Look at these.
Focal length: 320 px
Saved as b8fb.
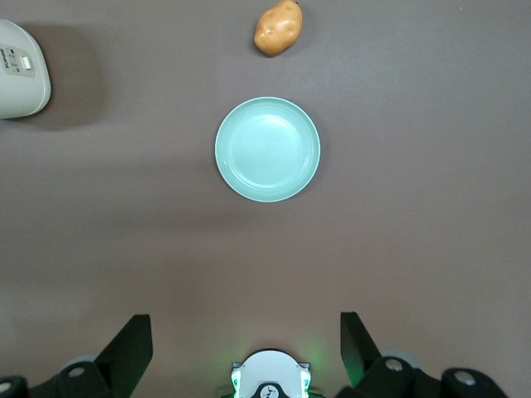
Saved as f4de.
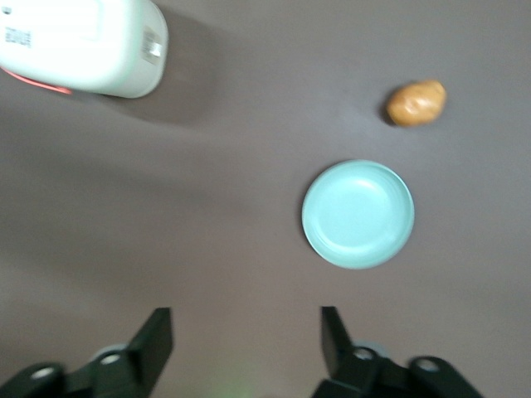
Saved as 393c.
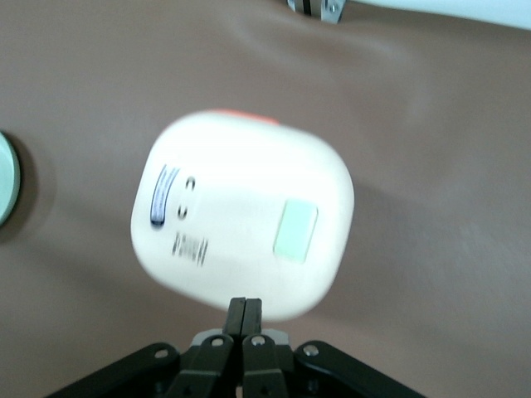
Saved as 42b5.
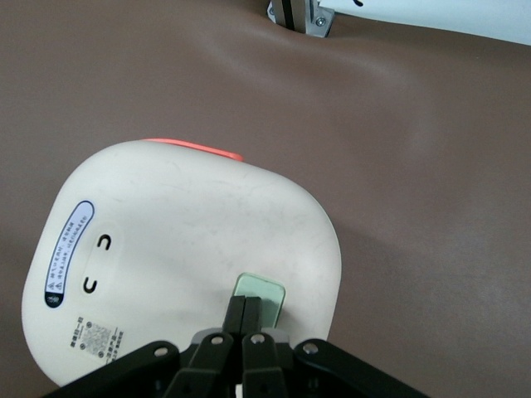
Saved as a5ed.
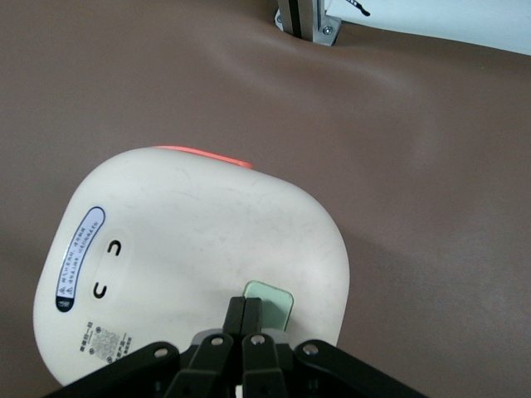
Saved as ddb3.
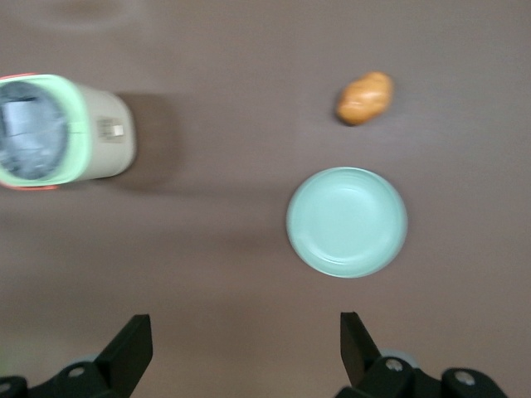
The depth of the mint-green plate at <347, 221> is twenty-three inches.
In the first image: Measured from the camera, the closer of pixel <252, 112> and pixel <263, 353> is pixel <252, 112>.
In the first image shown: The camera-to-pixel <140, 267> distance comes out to twenty-eight inches.
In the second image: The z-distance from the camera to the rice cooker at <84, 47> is fifteen inches.
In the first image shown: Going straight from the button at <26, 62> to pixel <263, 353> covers twenty-nine inches.
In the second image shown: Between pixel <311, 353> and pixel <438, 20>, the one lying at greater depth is pixel <311, 353>.
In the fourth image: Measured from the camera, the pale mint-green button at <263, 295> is seven inches away.
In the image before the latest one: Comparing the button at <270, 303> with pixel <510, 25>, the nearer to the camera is the button at <270, 303>.
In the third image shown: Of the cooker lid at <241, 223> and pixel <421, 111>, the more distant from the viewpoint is pixel <421, 111>.
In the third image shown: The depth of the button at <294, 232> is ten inches.
